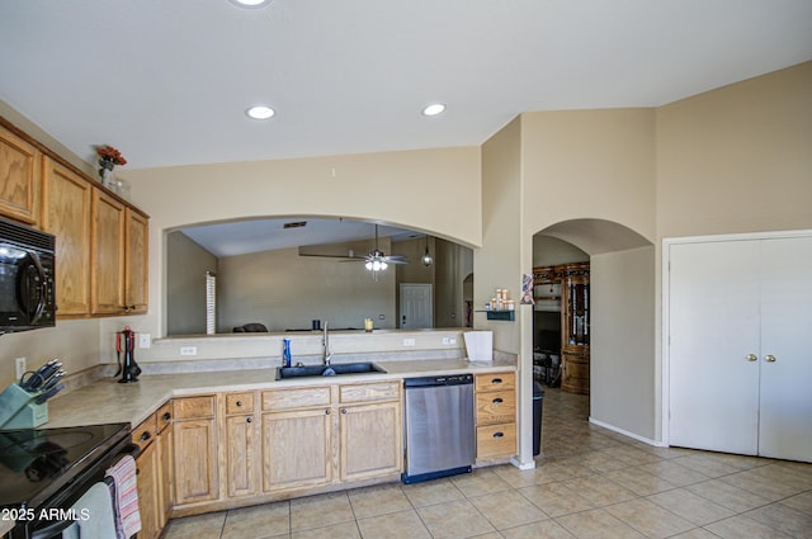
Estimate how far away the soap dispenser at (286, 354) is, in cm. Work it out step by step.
Edge pixels: (287, 338), (287, 367)
Physical size ≈ 24.2 cm
Apparent size = 367 - 338 = 29 px
Focal length ≈ 420 px
Distance from the camera = focal length · physical size / apparent size = 420 · 24.2 / 29 = 350.5 cm
